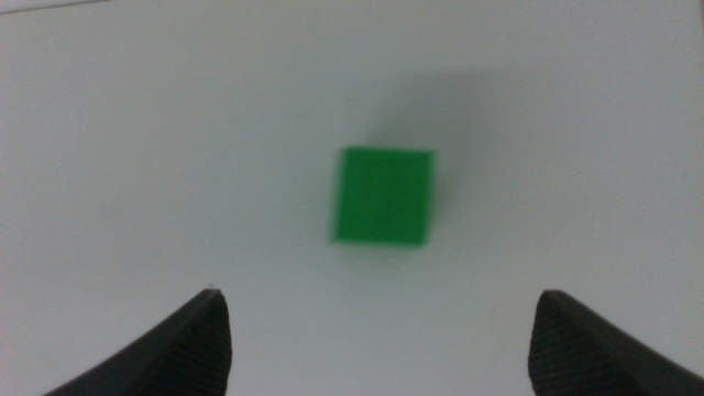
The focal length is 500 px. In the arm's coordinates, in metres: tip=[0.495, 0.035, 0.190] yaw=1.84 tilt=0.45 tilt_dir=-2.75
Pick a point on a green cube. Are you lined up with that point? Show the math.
Green cube: at (387, 175)
Spot straight below the gripper: (381, 277)
Offset right in the image ≈ 0.003 m
Offset up in the image ≈ 0.055 m
Image right, in the arm's axes = (cos(yaw), sin(yaw)) = (cos(1.84), sin(1.84)) = (-0.266, 0.964)
Image up, in the arm's axes = (-sin(yaw), cos(yaw)) = (-0.964, -0.266)
Move = offset right × image right + offset up × image up = 0.003 × (-0.266, 0.964) + 0.055 × (-0.964, -0.266) = (-0.054, -0.012) m
New position = tip + move = (0.495, 0.035) + (-0.054, -0.012) = (0.441, 0.023) m
Length of the move = √((-0.054)² + (-0.012)²) = 0.055 m
Lined up (within 0.02 m)? 0.055 ≥ 0.02, so no
